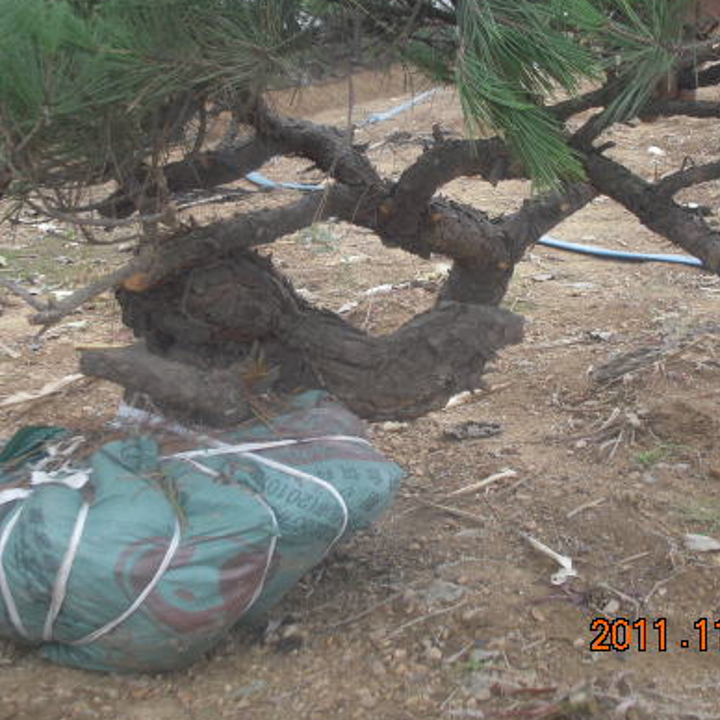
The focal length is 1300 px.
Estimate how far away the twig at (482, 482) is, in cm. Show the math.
Edge pixels: (446, 497), (516, 471)
Actual size ≈ 10.9 cm
Apparent size = √((516 - 446)² + (497 - 471)²) = 75 px
Depth = focal length · actual size / apparent size = 1300 · 10.9 / 75 = 188.9 cm
